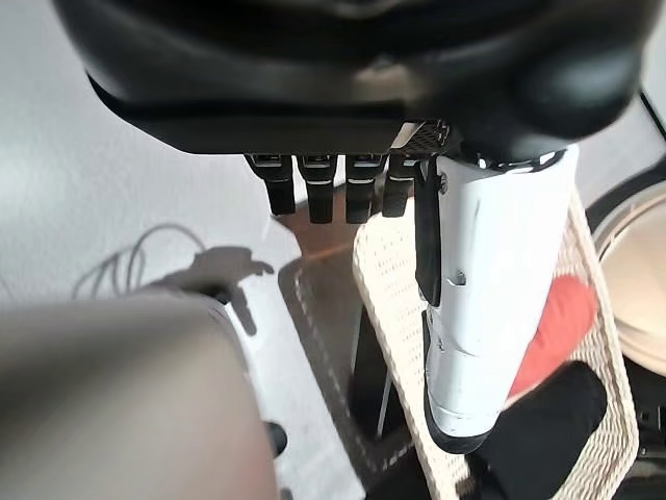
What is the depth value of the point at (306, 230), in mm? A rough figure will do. 651
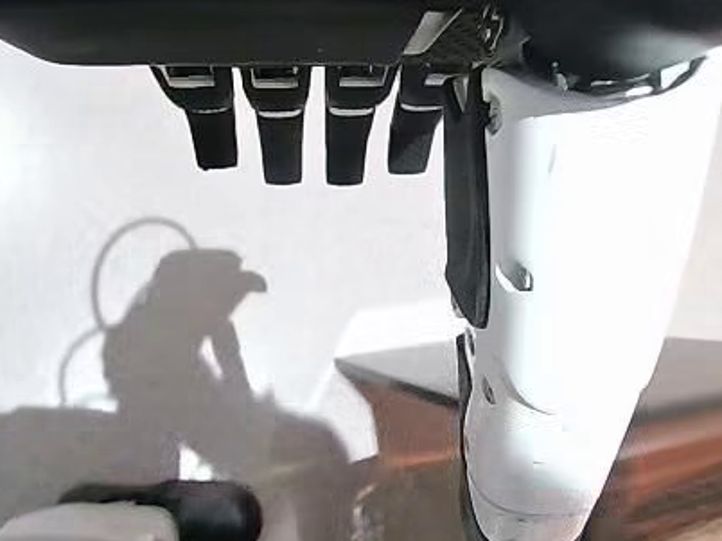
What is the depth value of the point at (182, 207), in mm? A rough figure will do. 588
